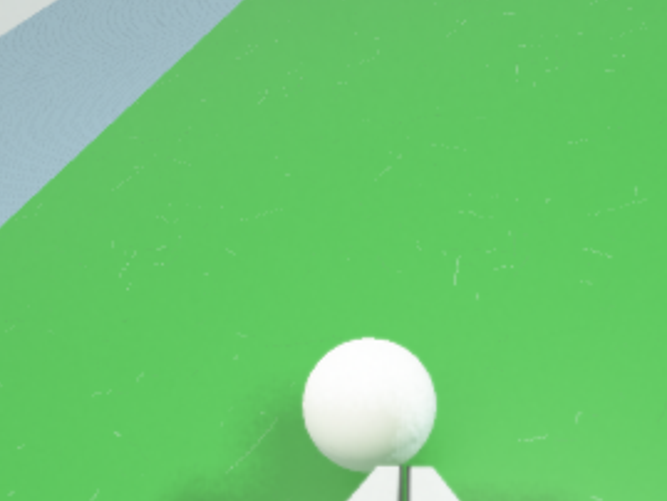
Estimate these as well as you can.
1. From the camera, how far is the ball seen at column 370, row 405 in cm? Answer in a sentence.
The depth of the ball seen at column 370, row 405 is 15.8 cm.
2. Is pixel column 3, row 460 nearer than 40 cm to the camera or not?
Yes.
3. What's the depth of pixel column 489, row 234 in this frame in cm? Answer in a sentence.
Measured from the camera, pixel column 489, row 234 is 25.6 cm away.
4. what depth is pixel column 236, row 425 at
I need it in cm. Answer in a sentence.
The distance between the lens and pixel column 236, row 425 is 21.3 cm.
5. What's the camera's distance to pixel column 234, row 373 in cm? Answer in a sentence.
Measured from the camera, pixel column 234, row 373 is 23.5 cm away.
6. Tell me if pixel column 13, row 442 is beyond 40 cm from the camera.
No.
